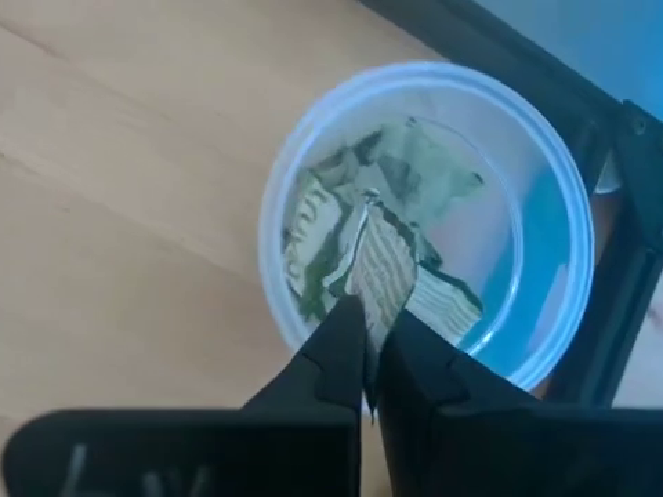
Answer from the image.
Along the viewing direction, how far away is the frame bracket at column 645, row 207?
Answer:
0.230 metres
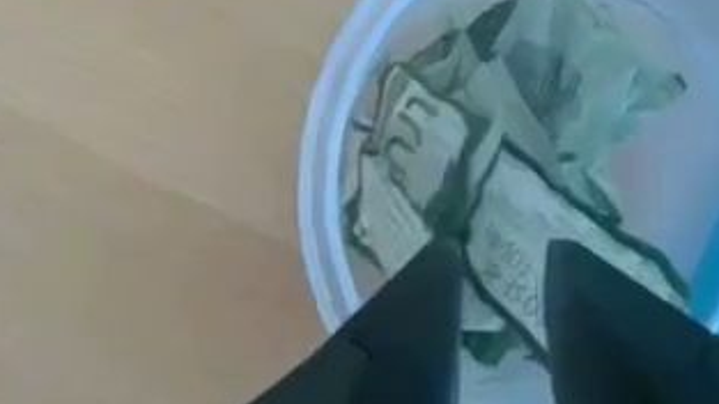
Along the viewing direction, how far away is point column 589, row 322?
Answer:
0.082 metres
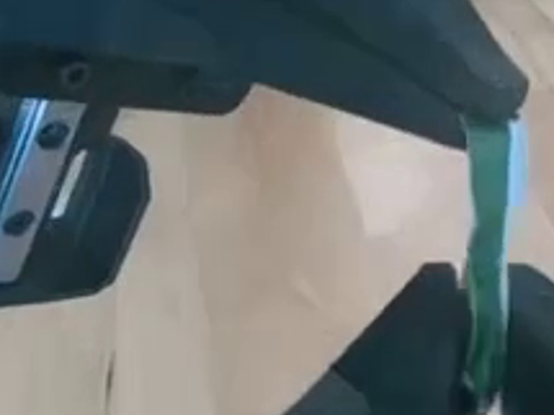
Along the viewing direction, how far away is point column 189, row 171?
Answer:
0.546 metres
